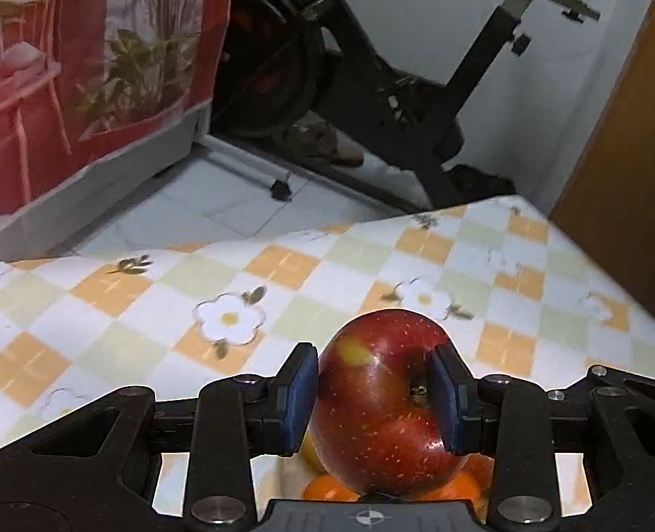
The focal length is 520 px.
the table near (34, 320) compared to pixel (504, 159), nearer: The table near (34, 320)
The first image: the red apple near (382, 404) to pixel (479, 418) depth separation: 43 millimeters
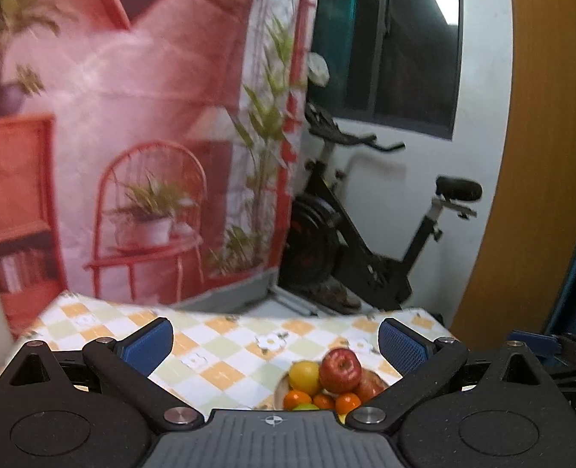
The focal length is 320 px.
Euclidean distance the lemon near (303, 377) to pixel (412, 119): 1525 millimeters
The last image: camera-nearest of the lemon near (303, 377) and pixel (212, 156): The lemon near (303, 377)
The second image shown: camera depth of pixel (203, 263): 1191 millimeters
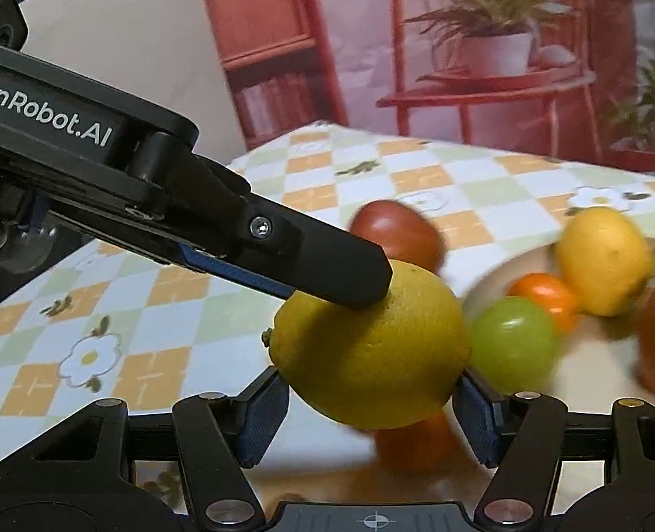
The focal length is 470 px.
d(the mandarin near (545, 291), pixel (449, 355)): 118 millimeters
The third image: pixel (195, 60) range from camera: 1120 millimeters
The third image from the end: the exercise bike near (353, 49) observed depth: 1167 millimeters
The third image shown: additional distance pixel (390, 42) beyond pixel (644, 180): 451 millimeters
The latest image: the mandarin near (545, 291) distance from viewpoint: 216 millimeters
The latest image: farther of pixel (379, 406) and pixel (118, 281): Pixel (118, 281)
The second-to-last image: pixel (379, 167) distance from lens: 1604 millimeters
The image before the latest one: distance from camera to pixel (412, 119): 1544 millimeters
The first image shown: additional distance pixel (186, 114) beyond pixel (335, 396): 1060 millimeters
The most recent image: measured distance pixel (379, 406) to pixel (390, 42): 824 millimeters
